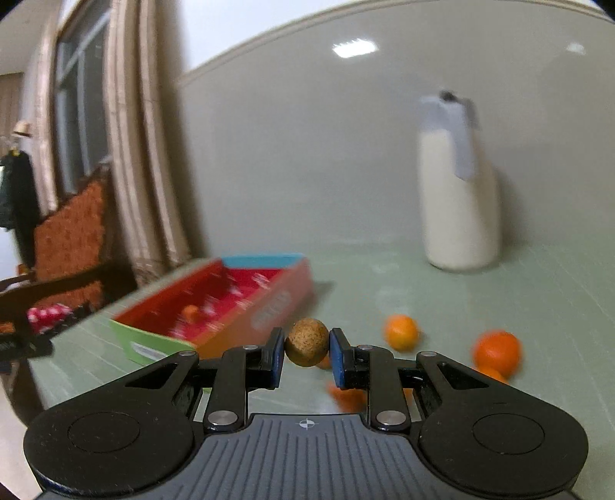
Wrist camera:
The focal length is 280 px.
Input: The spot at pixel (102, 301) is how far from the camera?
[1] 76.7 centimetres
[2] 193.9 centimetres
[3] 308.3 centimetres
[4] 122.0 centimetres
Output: [1]
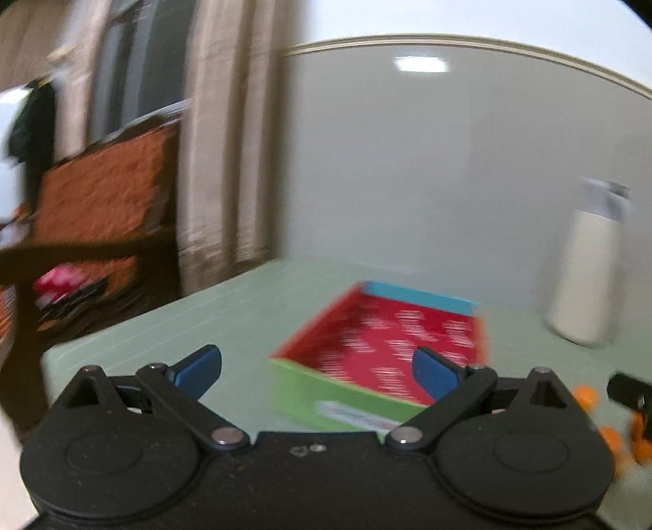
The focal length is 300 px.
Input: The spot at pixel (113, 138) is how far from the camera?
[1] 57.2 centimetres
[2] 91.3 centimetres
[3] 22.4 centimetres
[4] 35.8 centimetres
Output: [2]
